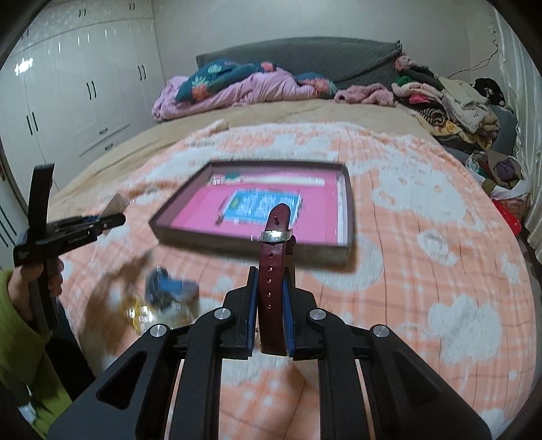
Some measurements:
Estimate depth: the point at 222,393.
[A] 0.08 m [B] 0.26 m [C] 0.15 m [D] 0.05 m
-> [C] 0.15 m
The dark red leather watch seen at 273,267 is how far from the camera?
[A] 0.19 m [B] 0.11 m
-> [B] 0.11 m
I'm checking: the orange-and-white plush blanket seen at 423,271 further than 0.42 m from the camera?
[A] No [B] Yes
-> [A] No
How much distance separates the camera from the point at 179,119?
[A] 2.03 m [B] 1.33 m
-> [B] 1.33 m
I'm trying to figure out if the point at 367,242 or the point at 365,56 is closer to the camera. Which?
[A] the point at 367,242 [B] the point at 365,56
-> [A] the point at 367,242
